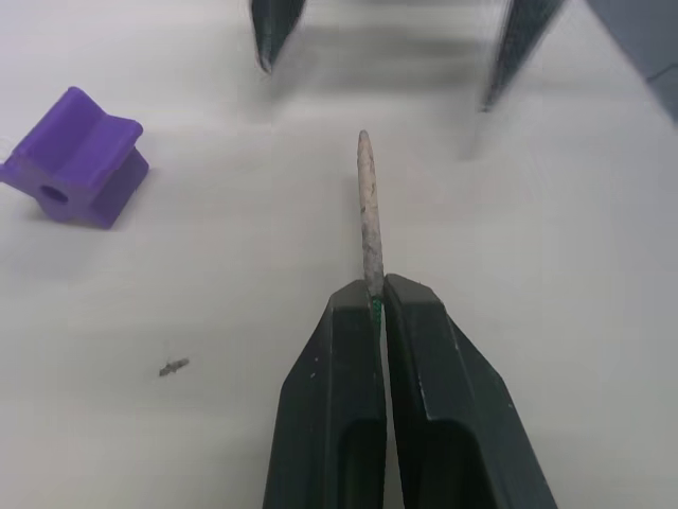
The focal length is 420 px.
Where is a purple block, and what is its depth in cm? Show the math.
Pixel: (78, 163)
Edge pixels: (45, 211), (110, 115)
Size in the image = √((110 - 45)² + (211 - 115)²) = 116 px
Real size ≈ 3.4 cm
Distance from the camera = focal length · real size / size in the image = 420 · 3.4 / 116 = 12.3 cm
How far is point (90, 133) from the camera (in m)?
0.119
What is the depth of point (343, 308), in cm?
7.8
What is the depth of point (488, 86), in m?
0.121
